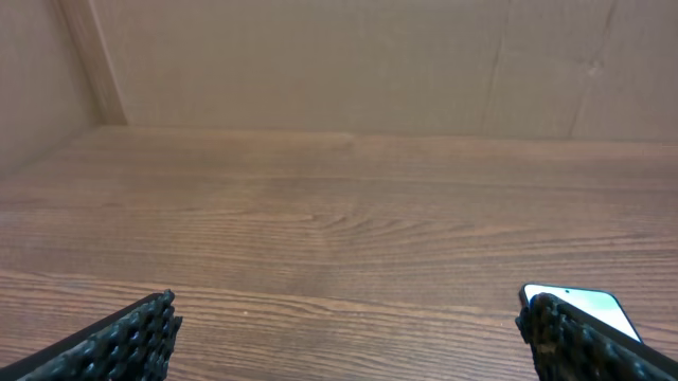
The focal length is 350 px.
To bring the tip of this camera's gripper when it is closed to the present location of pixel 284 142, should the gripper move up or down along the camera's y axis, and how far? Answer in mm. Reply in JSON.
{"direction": "up", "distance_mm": 117}

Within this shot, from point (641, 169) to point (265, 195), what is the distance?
0.532 meters

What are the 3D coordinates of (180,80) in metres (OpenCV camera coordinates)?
(-0.285, -0.197, 0.611)

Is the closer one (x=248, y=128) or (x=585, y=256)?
(x=585, y=256)

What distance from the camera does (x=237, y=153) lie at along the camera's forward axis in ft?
1.817

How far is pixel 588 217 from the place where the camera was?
1.307ft

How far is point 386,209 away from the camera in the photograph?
16.54 inches

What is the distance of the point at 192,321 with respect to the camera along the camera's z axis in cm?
28.9

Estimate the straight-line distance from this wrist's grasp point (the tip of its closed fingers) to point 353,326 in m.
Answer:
0.203

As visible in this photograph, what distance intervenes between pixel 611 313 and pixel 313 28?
0.519m

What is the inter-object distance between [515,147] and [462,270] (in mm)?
314

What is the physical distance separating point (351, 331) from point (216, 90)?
50.0 cm

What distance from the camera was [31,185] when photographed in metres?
0.480

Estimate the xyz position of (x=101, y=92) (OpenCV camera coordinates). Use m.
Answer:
(-0.450, -0.186, 0.641)

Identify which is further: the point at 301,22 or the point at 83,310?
the point at 301,22

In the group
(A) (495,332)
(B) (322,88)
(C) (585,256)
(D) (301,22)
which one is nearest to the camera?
(A) (495,332)

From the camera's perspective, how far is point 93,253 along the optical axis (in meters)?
0.361

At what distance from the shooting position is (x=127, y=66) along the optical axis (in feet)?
2.001

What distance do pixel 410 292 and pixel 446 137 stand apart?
0.362 m

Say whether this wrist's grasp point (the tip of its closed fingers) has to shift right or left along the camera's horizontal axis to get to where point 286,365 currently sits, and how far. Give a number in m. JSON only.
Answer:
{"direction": "left", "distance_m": 0.039}

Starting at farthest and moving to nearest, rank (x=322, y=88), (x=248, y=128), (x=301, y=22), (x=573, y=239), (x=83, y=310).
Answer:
(x=248, y=128) → (x=322, y=88) → (x=301, y=22) → (x=573, y=239) → (x=83, y=310)

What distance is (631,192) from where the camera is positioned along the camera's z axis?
441 millimetres

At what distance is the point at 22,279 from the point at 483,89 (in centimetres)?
64.1

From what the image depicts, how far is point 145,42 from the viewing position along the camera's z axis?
58.5 centimetres

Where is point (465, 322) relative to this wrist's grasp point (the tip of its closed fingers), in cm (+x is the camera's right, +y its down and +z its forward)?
(10.5, 7.5, 18.8)

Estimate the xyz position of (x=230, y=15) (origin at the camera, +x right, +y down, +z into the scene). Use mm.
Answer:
(-176, -282, 548)

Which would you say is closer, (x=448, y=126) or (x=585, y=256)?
(x=585, y=256)
